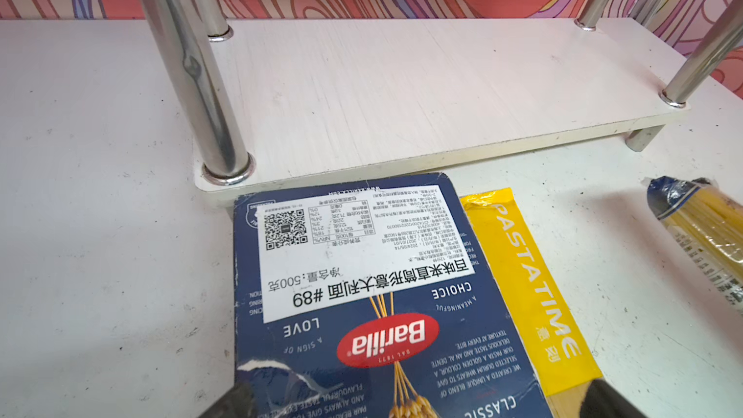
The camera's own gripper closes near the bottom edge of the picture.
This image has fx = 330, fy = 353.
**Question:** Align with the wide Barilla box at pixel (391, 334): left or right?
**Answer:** left

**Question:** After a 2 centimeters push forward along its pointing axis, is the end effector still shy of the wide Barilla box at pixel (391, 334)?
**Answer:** yes

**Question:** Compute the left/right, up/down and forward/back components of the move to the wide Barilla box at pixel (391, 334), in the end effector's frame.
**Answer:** 1.2 centimeters to the left, then 3.4 centimeters down, then 5.8 centimeters forward

